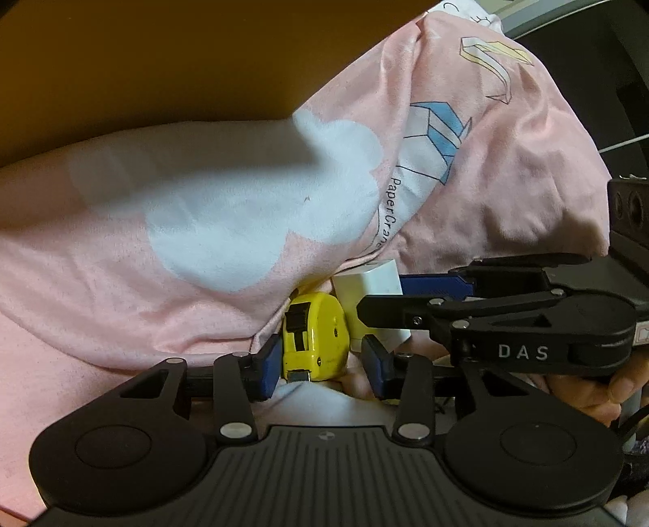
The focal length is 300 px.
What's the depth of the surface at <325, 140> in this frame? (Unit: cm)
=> About 14.1 cm.
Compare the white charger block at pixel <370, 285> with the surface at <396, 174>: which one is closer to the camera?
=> The white charger block at pixel <370, 285> is nearer the lens.
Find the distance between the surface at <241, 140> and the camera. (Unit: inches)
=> That's 4.8 in.
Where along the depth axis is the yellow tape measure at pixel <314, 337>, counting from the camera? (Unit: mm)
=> The camera is 120 mm from the yellow tape measure at pixel <314, 337>.
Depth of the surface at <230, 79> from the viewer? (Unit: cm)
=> Its depth is about 9.2 cm.
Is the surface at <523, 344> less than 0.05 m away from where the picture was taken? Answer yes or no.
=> No
